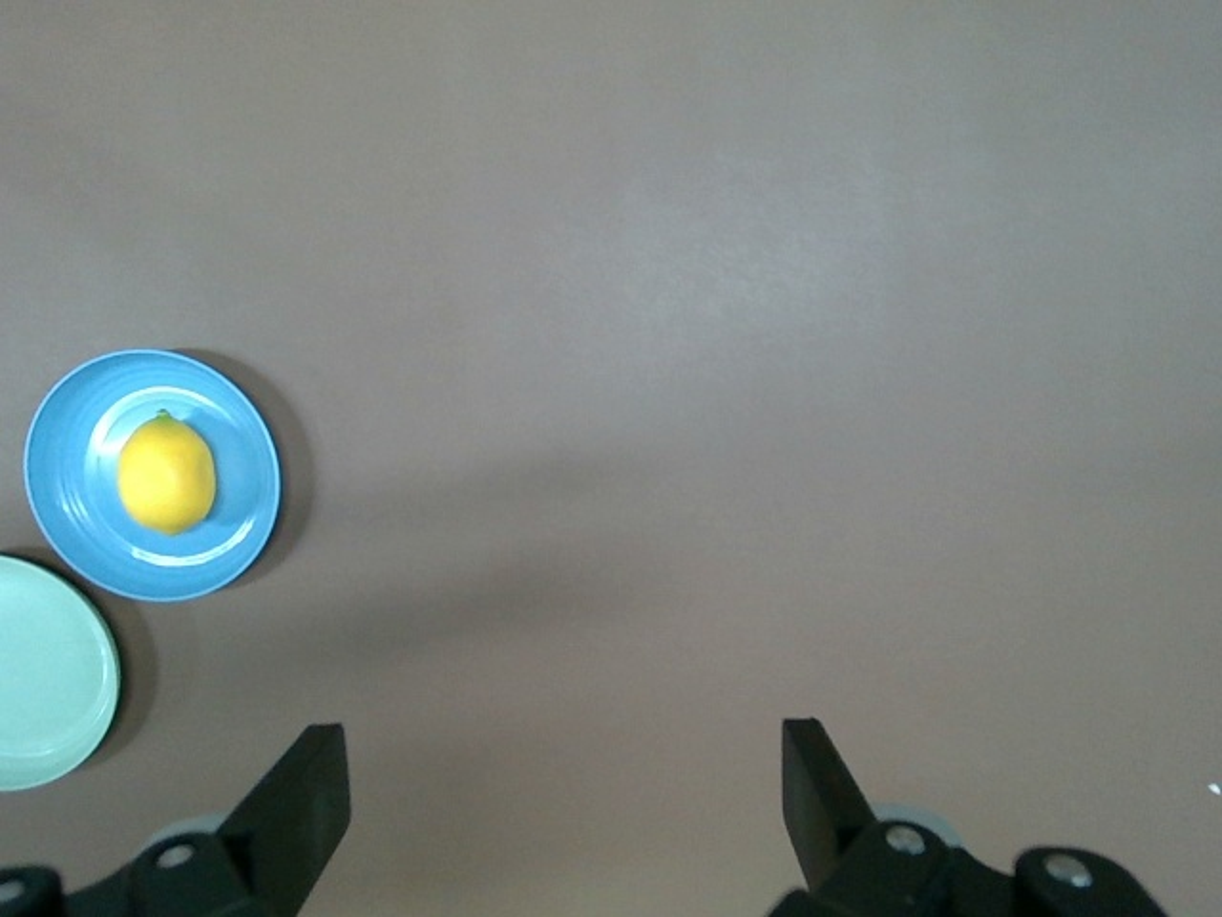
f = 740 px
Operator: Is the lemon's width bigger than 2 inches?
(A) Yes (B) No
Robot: A
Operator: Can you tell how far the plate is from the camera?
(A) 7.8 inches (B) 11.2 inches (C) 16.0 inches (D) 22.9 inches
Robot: D
